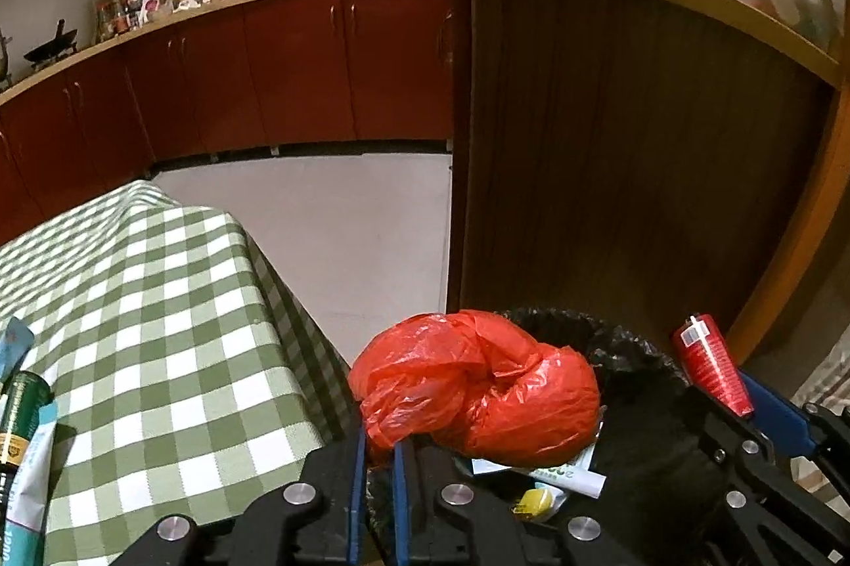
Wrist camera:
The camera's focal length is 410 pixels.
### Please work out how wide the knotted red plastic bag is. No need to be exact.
5 cm

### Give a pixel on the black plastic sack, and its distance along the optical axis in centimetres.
643,417, 24 cm

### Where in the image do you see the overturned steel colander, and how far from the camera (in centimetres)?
overturned steel colander not found

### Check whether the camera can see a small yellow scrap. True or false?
true

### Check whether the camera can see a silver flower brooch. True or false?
false

